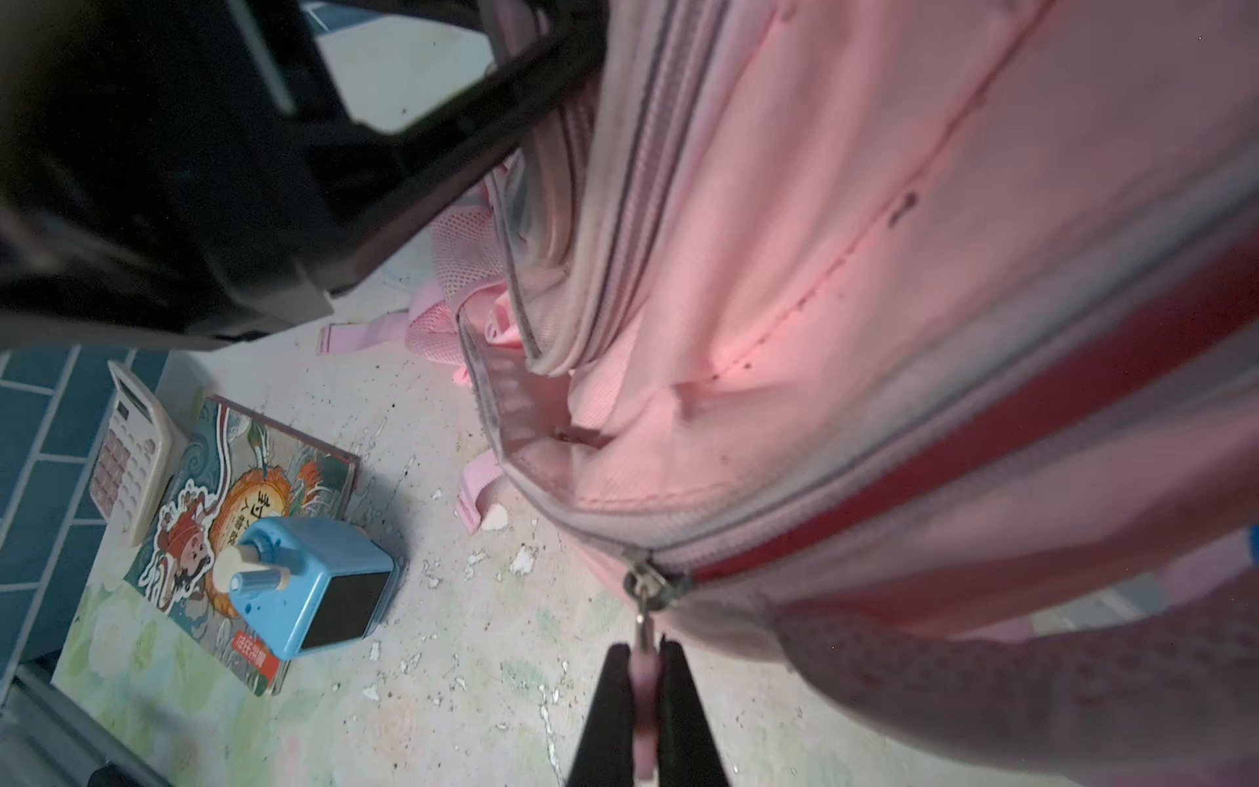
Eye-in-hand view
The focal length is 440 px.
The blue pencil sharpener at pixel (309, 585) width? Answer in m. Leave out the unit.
0.10
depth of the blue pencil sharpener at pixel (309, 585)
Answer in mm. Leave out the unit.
262
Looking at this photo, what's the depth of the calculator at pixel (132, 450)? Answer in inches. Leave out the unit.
17
